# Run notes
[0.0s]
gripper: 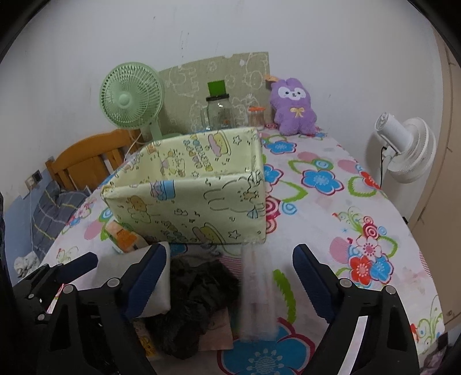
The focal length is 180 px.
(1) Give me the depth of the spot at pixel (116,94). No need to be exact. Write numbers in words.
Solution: three hundred sixty-four millimetres
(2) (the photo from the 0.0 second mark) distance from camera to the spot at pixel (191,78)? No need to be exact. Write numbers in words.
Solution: five hundred thirty-four millimetres
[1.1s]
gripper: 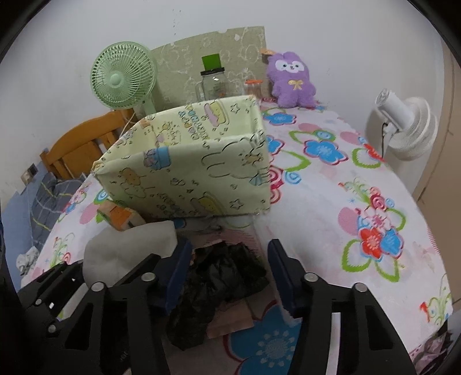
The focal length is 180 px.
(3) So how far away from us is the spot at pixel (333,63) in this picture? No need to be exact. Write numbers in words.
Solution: four hundred twenty millimetres
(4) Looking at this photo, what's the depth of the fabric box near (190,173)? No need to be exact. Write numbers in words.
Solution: one hundred fifty-nine millimetres
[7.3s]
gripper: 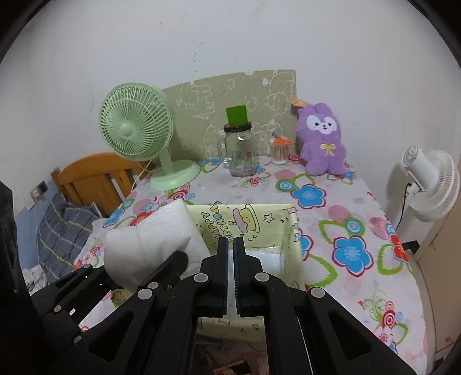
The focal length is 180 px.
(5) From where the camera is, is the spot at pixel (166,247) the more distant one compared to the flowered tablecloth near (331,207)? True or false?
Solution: false
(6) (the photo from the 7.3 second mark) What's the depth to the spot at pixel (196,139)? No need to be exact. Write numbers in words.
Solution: five hundred ninety millimetres
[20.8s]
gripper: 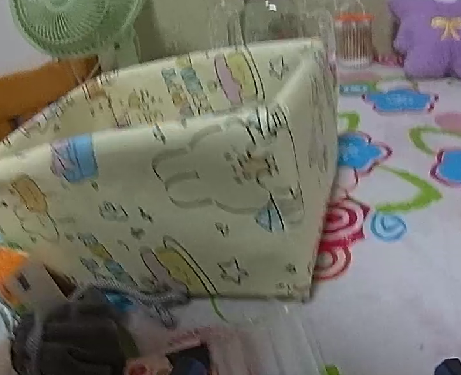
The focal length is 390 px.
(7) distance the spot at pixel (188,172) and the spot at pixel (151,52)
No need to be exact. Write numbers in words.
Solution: six hundred twenty-seven millimetres
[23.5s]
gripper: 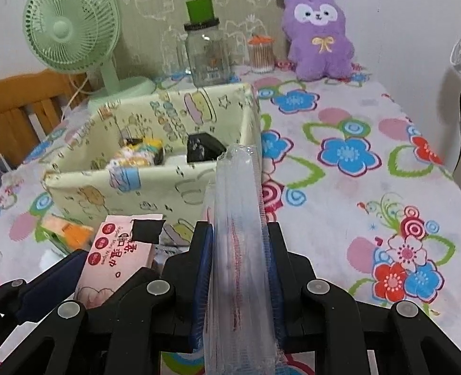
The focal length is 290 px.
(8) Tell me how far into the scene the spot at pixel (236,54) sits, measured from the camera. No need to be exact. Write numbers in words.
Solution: six hundred fifty-seven millimetres
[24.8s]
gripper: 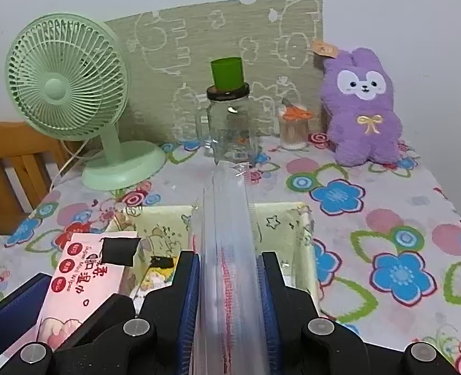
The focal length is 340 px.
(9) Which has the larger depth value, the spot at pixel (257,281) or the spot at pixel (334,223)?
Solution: the spot at pixel (334,223)
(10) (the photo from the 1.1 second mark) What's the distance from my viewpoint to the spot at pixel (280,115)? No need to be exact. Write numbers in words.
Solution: four hundred nine millimetres
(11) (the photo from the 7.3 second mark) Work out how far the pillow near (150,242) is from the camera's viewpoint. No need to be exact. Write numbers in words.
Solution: one hundred twenty-four millimetres
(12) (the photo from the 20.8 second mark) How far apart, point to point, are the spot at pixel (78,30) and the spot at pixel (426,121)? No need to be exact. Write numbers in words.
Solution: four hundred forty-seven millimetres
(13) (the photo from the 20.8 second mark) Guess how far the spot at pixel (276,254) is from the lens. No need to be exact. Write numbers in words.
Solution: one hundred sixty-eight millimetres
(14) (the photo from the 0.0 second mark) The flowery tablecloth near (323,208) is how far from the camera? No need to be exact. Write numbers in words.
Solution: two hundred thirty-seven millimetres
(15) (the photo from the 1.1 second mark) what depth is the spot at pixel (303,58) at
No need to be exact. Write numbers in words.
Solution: four hundred thirty-eight millimetres
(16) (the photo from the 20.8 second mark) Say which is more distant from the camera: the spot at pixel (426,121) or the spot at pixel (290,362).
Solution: the spot at pixel (426,121)
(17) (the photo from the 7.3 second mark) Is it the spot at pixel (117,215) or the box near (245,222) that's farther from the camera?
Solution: the spot at pixel (117,215)
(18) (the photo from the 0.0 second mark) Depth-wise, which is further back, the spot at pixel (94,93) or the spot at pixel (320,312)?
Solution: the spot at pixel (94,93)
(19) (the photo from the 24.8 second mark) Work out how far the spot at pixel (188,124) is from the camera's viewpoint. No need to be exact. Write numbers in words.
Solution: seven hundred eight millimetres
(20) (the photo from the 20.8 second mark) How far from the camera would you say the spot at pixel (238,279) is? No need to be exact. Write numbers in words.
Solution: one hundred eighty-three millimetres
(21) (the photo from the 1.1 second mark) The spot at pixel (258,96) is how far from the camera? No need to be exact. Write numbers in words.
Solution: five hundred three millimetres
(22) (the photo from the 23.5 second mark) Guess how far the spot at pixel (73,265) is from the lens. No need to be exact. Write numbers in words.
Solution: one hundred thirty-six millimetres
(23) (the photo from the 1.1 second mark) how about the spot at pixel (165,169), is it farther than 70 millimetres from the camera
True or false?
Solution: true
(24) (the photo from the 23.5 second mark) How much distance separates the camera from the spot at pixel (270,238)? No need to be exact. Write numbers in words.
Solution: one hundred five millimetres
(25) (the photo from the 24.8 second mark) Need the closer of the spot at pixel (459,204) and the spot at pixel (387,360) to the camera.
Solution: the spot at pixel (387,360)
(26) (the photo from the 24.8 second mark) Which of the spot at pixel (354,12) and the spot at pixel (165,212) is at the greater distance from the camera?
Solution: the spot at pixel (354,12)
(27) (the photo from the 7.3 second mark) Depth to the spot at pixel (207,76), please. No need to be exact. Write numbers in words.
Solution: four hundred fifty-two millimetres
